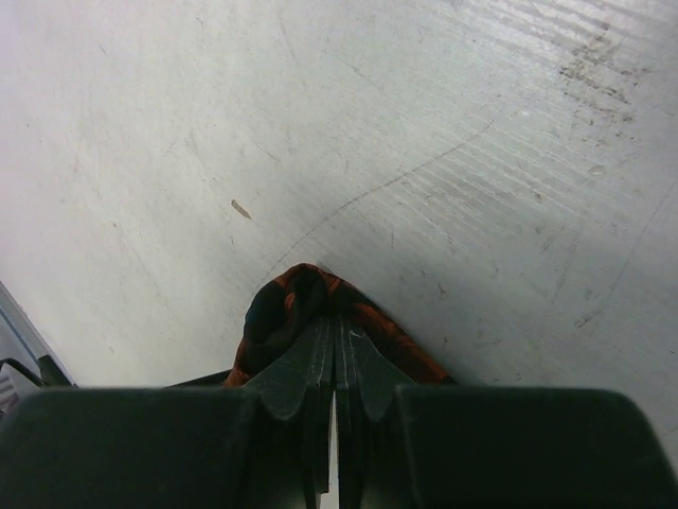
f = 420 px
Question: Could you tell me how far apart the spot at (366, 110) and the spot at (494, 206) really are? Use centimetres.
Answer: 4.6

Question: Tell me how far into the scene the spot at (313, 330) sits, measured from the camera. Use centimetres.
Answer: 12.1

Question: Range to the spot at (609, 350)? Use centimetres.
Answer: 10.2

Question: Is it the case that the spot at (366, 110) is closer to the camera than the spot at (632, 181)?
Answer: No.

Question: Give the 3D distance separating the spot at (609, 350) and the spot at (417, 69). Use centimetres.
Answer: 8.6

